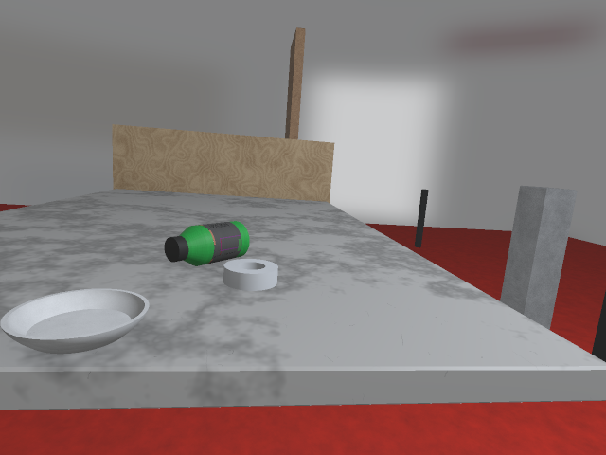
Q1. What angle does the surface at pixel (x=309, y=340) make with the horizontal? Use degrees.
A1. 0 deg

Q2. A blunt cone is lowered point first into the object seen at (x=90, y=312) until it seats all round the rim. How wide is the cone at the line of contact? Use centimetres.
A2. 8.7 cm

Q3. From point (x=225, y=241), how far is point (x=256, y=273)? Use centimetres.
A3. 9.9 cm

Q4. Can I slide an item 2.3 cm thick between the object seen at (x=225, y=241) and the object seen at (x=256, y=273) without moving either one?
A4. Yep

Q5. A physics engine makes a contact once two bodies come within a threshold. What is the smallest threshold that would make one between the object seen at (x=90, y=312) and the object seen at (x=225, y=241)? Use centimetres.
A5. 11.1 cm

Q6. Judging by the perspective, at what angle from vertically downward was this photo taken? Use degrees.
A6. 80 deg

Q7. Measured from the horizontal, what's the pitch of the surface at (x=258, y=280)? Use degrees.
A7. 90 deg

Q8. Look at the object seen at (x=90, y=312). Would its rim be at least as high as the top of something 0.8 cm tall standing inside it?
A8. Yep

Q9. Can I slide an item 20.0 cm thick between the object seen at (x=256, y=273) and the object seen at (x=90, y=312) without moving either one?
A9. Nope

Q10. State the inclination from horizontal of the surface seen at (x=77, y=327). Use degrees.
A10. 0 deg

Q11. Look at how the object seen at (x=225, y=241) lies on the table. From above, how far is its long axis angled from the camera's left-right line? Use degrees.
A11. 54 deg

